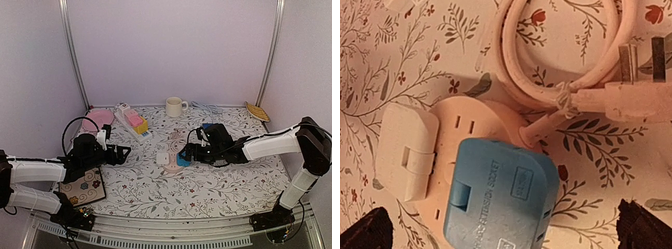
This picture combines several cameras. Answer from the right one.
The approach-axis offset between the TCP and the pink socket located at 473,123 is 7.4 cm.
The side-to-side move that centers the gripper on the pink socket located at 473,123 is 1.8 cm left.
